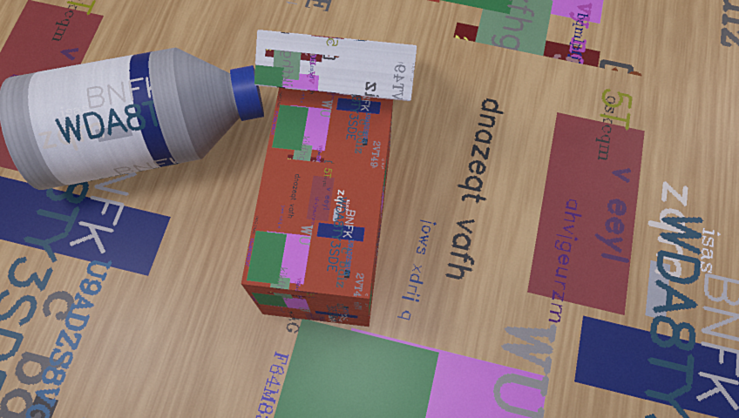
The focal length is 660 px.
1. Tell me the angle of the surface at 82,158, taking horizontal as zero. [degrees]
66 degrees
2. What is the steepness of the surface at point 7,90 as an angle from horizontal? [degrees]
17 degrees
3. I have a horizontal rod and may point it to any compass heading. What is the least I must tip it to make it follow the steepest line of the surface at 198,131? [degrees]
70 degrees
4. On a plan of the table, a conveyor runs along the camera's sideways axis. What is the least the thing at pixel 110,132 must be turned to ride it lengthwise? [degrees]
12 degrees
